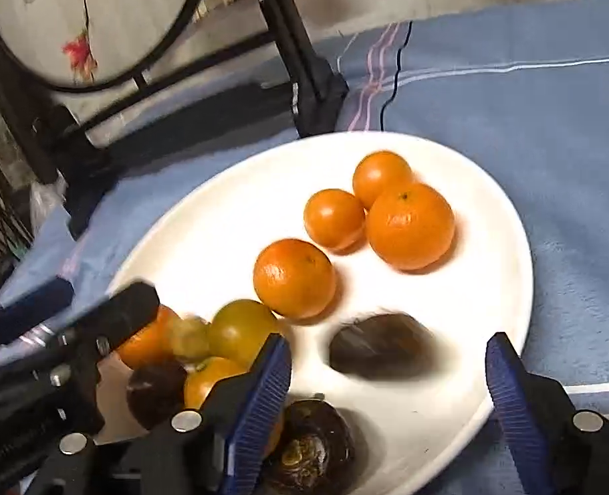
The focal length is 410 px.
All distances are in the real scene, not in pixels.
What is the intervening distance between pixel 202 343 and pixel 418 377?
0.107 meters

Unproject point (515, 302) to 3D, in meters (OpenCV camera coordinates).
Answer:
(0.082, 0.022, 0.145)

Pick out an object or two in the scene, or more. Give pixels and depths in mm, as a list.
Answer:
- small yellow-green fruit [190,337]: 203 mm
- white plate [493,210]: 184 mm
- blurred dark brown fruit [380,344]: 152 mm

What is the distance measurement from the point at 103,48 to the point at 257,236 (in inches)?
10.71

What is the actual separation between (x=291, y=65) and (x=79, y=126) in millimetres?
295

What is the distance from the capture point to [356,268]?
0.227m

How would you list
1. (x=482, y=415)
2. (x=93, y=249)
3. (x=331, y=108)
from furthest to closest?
(x=93, y=249) → (x=331, y=108) → (x=482, y=415)

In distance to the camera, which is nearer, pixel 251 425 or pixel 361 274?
pixel 251 425

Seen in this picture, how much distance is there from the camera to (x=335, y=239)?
0.740 ft

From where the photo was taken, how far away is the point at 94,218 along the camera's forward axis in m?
0.469

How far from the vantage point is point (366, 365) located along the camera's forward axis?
0.514 feet

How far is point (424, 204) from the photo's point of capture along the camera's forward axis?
190mm

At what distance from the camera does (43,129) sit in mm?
433

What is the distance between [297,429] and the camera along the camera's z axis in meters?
0.146

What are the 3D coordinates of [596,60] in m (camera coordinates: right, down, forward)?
(0.251, -0.169, 0.269)

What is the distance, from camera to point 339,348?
0.163 metres

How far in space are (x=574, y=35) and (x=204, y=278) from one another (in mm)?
411

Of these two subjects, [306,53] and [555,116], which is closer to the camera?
[555,116]
